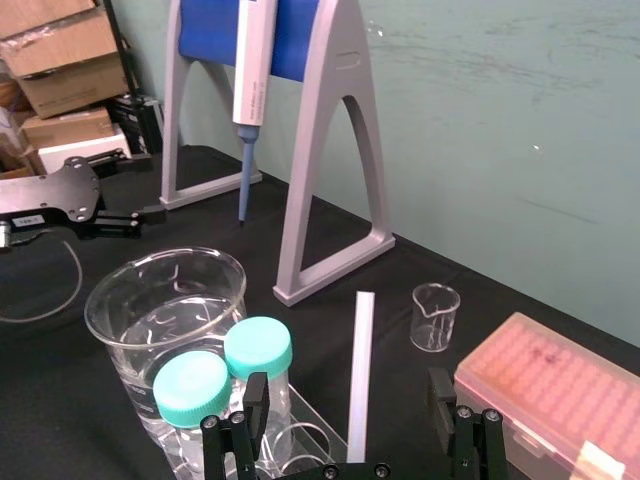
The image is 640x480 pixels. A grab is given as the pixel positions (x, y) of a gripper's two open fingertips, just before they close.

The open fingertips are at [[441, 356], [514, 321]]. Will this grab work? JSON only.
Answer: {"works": false, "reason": "slips"}

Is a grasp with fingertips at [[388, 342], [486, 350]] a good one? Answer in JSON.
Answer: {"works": false, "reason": "slips"}

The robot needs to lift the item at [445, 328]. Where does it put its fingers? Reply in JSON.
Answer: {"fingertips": [[397, 315], [466, 330]]}

